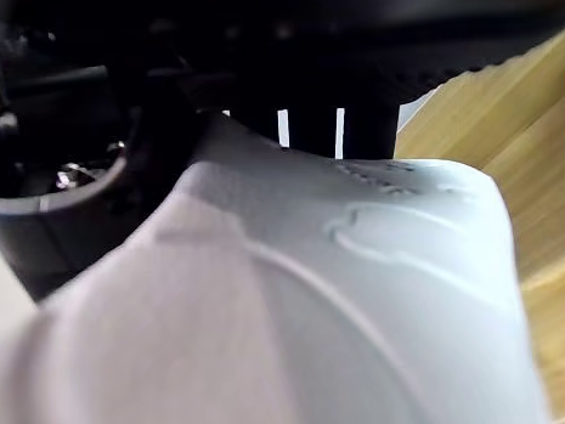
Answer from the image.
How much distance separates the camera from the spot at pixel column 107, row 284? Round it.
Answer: 5 cm
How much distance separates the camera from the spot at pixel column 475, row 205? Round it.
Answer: 8 cm
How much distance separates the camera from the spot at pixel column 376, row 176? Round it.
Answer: 8 cm
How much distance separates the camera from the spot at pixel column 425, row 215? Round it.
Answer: 7 cm
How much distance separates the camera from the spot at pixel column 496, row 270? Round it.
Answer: 7 cm
